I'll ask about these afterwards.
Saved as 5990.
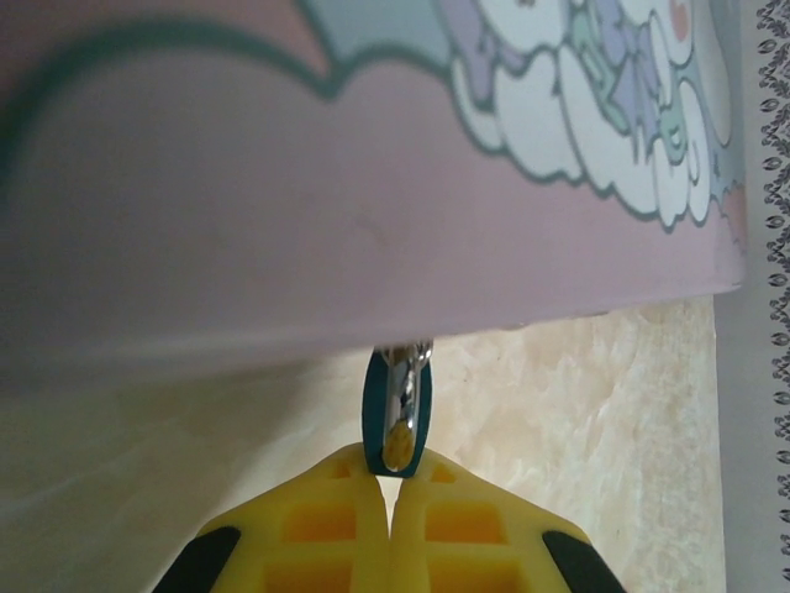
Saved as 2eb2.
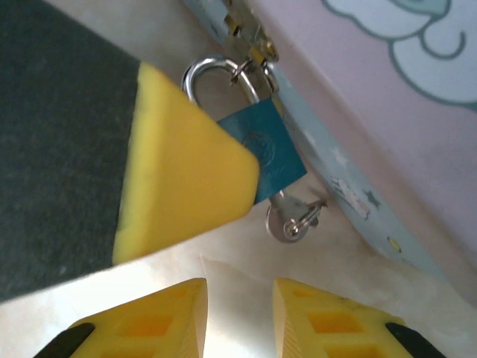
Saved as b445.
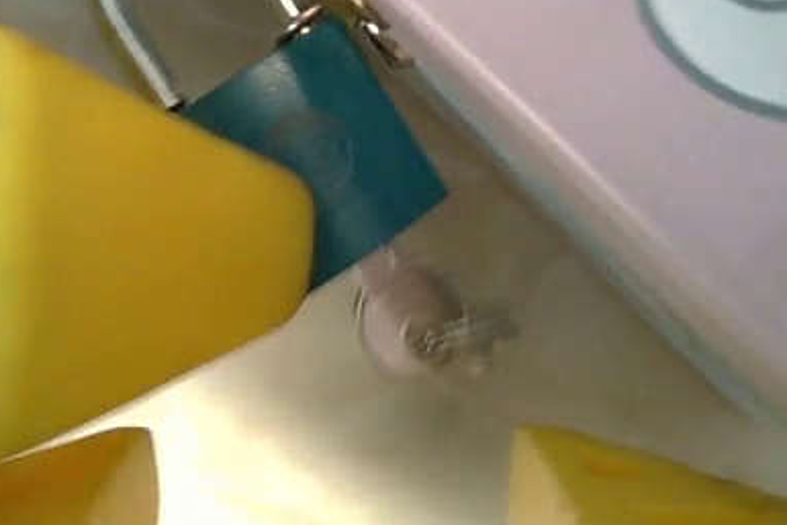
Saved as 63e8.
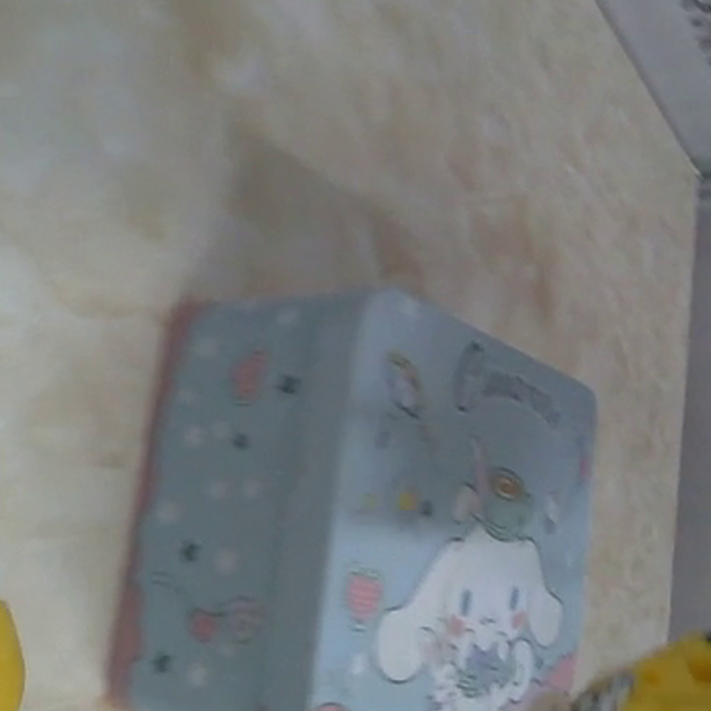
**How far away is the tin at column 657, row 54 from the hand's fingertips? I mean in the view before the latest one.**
Approximately 61 mm

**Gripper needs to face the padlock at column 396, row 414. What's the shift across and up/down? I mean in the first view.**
1 mm to the right, 21 mm up

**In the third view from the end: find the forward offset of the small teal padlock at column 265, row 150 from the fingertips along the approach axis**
Approximately 9 mm

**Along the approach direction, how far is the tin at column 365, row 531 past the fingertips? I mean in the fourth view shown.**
Approximately 93 mm

